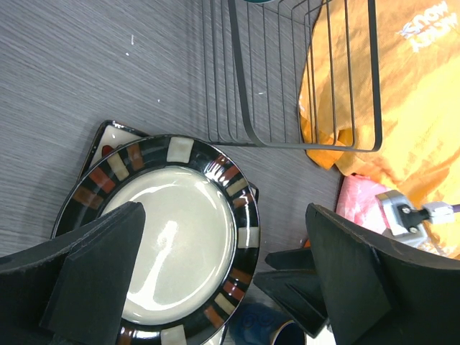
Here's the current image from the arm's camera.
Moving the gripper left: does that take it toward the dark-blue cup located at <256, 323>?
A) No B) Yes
A
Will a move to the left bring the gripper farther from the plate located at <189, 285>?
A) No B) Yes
A
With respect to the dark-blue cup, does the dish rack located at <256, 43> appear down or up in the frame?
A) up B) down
A
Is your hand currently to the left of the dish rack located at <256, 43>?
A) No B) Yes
B
